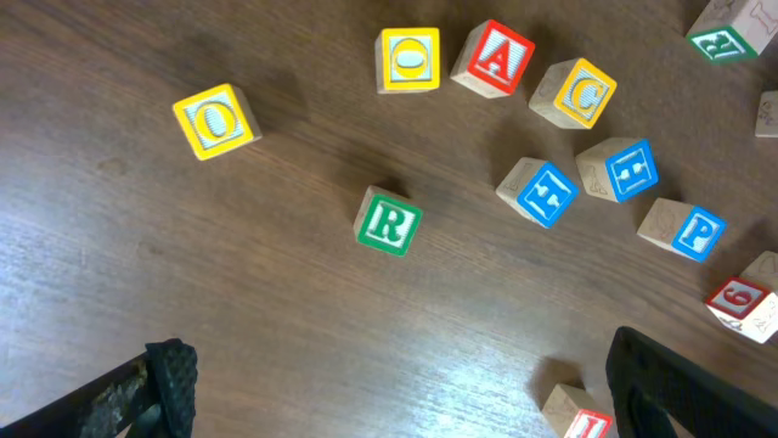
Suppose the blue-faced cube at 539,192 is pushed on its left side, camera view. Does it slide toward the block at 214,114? No.
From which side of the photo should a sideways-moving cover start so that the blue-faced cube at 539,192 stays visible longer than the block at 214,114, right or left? Left.
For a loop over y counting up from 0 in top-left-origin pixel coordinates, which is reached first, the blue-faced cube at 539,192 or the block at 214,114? The block.
